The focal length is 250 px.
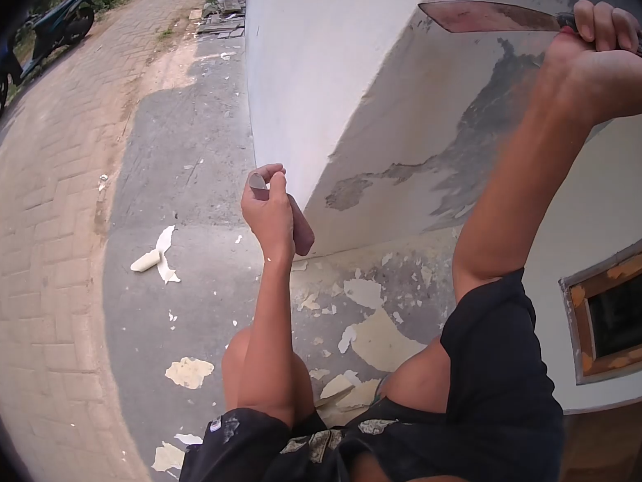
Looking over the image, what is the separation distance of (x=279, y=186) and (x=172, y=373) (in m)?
0.60

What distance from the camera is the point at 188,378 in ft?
1.76

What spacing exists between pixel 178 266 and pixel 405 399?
0.67m

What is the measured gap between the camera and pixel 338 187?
0.40m

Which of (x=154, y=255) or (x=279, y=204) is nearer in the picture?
(x=279, y=204)

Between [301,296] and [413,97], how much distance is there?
598mm

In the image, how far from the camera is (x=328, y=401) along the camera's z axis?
0.59m

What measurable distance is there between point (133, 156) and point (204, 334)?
790 millimetres

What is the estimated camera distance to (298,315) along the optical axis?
0.70 metres

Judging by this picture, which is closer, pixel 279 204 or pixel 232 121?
pixel 279 204

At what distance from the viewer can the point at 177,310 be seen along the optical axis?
1.989ft

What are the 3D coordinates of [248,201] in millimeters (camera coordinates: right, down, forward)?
(-92, -50, 307)

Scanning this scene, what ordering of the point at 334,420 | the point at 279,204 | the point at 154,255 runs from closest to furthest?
the point at 279,204 < the point at 334,420 < the point at 154,255

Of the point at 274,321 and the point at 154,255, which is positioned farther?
the point at 154,255

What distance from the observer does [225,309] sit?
0.64m

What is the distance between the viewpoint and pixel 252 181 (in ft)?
0.98

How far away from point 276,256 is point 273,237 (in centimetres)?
2.3

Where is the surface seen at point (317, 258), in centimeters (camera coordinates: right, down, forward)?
(-1.0, 5.2, 75.2)

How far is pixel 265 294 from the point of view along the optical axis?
0.30 m

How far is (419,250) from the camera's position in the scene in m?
0.86

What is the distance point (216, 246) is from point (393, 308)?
0.58 metres

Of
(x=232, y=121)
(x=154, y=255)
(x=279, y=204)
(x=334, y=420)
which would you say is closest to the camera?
(x=279, y=204)

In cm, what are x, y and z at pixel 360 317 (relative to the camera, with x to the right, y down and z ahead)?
(11.5, 22.6, 72.1)
